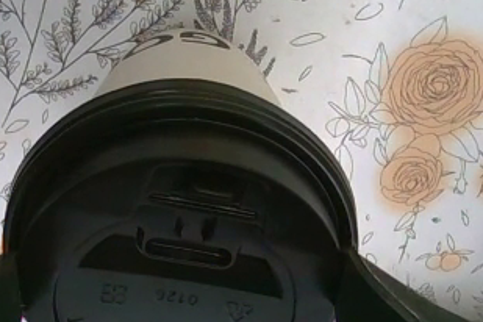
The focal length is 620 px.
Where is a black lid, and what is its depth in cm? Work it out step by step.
Pixel: (180, 213)
Opposite edges: (11, 195), (337, 283)
Size in pixels = √((337 − 11)² + (283 − 195)²) = 338 px
Real size ≈ 7.7 cm
Distance = focal length × real size ÷ size in pixels = 620 × 7.7 ÷ 338 = 14.1 cm
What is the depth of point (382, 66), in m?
0.241
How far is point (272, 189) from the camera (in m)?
0.129
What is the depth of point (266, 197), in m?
0.130
